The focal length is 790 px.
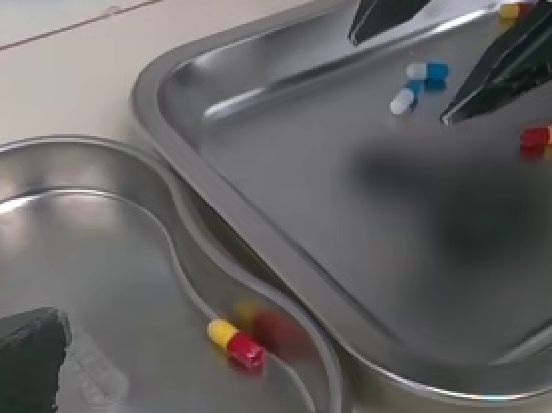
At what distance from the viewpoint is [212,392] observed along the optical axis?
23.0cm

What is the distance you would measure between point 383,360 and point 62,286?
0.114 meters

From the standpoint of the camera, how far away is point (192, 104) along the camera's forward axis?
32.9 centimetres

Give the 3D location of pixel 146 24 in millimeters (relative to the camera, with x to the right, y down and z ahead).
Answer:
(-64, -89, 394)

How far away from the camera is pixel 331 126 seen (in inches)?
13.17

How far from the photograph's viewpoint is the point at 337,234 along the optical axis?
284 mm

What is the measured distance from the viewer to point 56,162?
290mm

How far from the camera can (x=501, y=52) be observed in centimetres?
28.6

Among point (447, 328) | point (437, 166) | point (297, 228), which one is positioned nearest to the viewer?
point (447, 328)

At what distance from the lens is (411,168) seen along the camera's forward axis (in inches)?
12.37

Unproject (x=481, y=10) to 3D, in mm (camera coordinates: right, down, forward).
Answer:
(105, -99, 408)

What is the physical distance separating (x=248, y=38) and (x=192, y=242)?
125 mm

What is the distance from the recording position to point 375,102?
349mm

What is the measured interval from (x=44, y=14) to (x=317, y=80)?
0.485 ft

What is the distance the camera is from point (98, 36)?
1.265 ft

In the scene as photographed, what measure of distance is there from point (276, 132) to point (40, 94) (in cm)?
10.6

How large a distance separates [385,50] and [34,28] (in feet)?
0.565

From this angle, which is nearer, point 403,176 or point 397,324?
point 397,324

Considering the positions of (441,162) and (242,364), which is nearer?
(242,364)

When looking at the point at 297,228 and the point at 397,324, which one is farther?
the point at 297,228

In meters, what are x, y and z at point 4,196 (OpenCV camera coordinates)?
(-0.099, -0.003, 0.286)

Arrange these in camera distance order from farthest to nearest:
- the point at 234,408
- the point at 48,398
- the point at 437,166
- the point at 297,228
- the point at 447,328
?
the point at 437,166 → the point at 297,228 → the point at 447,328 → the point at 234,408 → the point at 48,398

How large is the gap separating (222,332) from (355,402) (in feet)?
0.153
